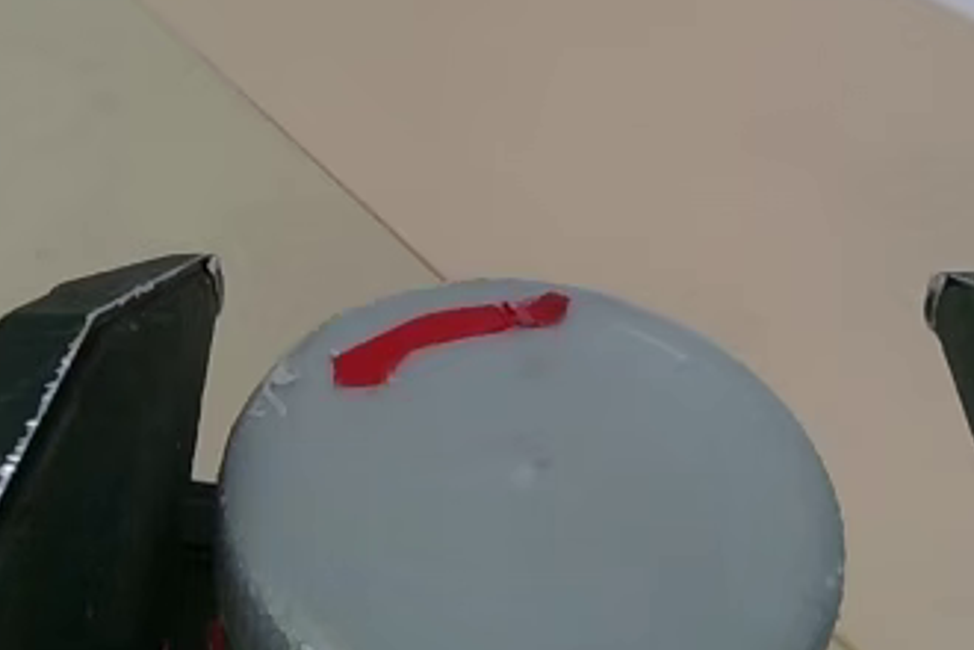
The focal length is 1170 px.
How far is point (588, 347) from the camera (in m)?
0.089
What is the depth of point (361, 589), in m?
0.070
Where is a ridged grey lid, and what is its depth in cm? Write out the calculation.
Position in the image: (544, 556)
Endpoints: (224, 461), (831, 625)
Apparent span = sqrt((831 - 224)^2 + (625 - 461)^2) = 629 px
Physical span: about 4.3 cm
Distance = focal length * physical span / apparent span = 1170 * 4.3 / 629 = 8.0 cm
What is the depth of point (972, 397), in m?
0.094
